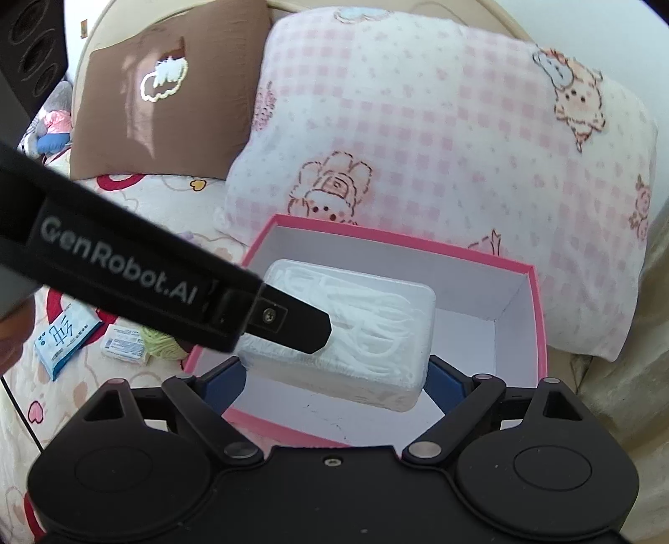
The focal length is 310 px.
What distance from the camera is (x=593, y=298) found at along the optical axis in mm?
284

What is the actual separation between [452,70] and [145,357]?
493mm

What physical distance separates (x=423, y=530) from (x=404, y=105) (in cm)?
38.0

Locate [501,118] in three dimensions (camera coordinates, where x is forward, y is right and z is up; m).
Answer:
(0.273, 0.190, 0.193)

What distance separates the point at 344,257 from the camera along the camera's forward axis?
34.0 cm

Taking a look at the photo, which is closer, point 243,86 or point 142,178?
point 243,86

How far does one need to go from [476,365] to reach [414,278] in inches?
4.75

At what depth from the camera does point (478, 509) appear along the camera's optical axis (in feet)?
0.126

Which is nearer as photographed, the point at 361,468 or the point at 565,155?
the point at 361,468

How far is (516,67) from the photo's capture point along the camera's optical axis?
0.244 meters

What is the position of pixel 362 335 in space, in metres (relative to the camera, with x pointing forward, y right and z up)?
(0.119, 0.011, -0.017)

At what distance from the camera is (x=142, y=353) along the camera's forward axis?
30.9cm

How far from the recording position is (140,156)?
1.692 ft

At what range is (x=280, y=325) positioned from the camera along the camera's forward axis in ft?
0.303

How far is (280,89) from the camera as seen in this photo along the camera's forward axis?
356 millimetres

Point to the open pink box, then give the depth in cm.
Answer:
(540, 335), 22.8 cm

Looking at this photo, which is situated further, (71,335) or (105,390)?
(71,335)

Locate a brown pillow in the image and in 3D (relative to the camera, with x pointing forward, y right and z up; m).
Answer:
(167, 92), at (0.407, -0.290, 0.346)

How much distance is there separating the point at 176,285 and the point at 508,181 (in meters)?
0.348
